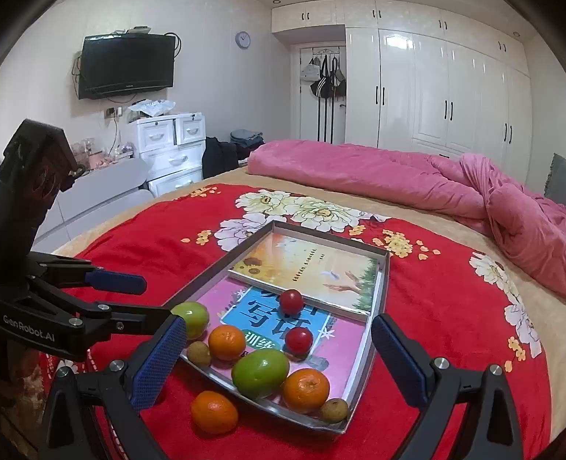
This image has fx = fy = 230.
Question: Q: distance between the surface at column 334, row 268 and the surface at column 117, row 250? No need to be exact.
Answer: 40 cm

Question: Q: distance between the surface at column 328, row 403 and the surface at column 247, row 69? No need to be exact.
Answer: 290 cm

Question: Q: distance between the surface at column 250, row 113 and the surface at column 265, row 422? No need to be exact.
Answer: 283 cm

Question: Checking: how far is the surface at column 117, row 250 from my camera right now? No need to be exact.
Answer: 35 cm

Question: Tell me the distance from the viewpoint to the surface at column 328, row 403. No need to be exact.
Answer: 14 cm

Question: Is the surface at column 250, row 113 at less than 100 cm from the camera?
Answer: no

